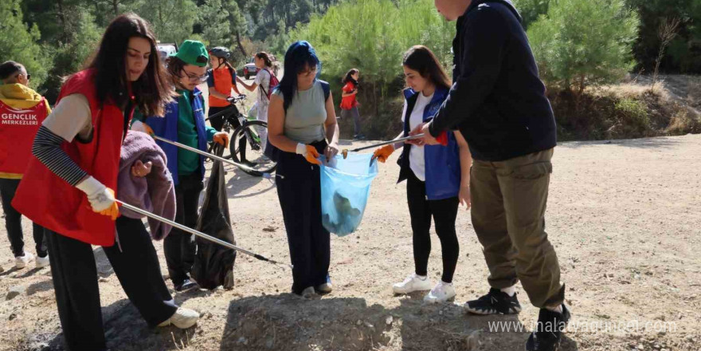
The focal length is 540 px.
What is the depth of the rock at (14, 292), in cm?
393.4
